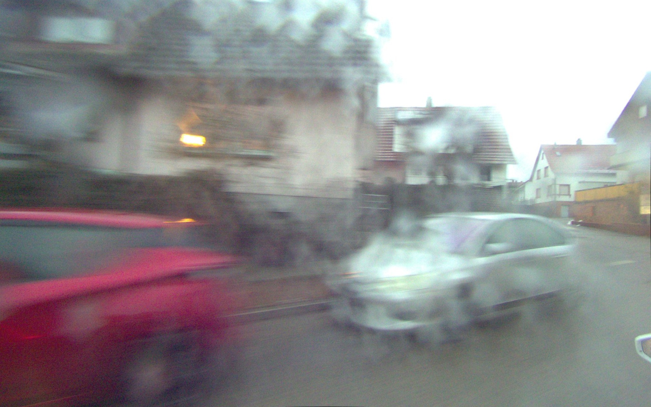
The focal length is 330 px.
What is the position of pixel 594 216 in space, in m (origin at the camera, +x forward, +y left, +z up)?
(26.53, -21.16, -0.83)

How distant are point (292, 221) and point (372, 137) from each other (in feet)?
28.4

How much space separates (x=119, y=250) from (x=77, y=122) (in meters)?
6.57

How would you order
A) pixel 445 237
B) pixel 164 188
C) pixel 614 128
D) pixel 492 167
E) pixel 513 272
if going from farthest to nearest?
pixel 614 128
pixel 492 167
pixel 445 237
pixel 164 188
pixel 513 272

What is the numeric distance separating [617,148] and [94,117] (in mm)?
37057

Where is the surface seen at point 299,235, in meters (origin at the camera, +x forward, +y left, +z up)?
(6.77, 0.57, -0.58)

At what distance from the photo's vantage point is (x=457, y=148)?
11.6m

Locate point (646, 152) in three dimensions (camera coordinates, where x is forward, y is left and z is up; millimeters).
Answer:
(24309, -23195, 3709)

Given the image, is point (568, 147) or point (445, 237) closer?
point (445, 237)

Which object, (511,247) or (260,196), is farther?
(260,196)

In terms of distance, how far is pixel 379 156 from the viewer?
76.7 ft

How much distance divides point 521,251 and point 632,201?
2078 cm

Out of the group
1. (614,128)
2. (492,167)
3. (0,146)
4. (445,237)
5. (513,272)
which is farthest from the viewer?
(614,128)

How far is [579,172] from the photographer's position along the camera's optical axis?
43759 millimetres

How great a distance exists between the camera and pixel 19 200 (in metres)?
4.52

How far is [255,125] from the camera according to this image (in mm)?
6004

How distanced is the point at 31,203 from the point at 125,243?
3433 mm

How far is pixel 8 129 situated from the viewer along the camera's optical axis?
703 centimetres

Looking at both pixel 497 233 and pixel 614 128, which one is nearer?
pixel 497 233

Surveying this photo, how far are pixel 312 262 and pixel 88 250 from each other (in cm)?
472

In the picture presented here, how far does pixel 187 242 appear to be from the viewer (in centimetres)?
265

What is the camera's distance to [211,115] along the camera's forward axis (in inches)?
212

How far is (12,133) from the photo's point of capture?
711 cm
